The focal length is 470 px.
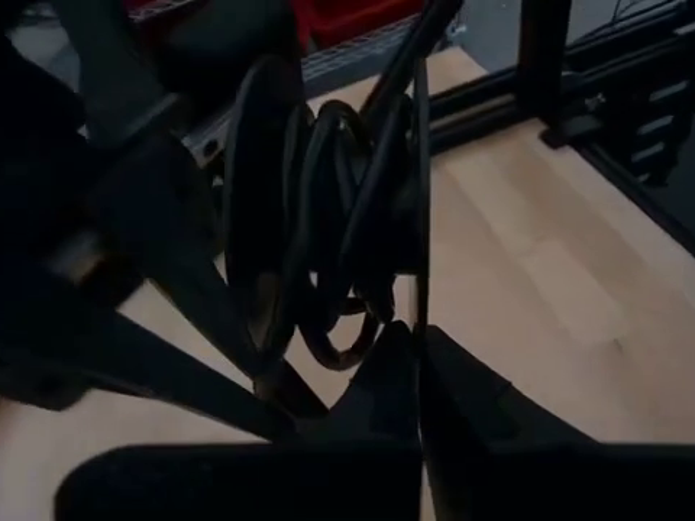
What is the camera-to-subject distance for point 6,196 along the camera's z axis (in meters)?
0.12

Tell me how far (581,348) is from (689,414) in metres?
0.07

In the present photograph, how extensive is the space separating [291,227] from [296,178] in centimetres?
1.1

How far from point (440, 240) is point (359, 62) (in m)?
1.59

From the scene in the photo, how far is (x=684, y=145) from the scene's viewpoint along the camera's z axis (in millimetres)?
567

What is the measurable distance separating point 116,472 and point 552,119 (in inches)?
20.28

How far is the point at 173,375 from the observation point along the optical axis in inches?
4.75

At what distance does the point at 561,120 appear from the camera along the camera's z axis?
0.46 meters

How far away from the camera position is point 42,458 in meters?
0.37

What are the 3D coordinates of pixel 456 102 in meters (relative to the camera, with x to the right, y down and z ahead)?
(0.119, -0.172, 0.504)

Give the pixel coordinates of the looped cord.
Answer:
(333, 204)

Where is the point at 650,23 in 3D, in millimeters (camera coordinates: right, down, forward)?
(341, -267, 503)

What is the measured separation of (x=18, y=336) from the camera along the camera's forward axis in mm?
110

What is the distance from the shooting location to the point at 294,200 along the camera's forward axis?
0.11 meters

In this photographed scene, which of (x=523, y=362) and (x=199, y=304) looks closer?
(x=199, y=304)

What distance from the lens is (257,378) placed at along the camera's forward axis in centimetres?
11.5

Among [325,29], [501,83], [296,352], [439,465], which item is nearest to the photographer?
[439,465]

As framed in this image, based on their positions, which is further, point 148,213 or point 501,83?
point 501,83
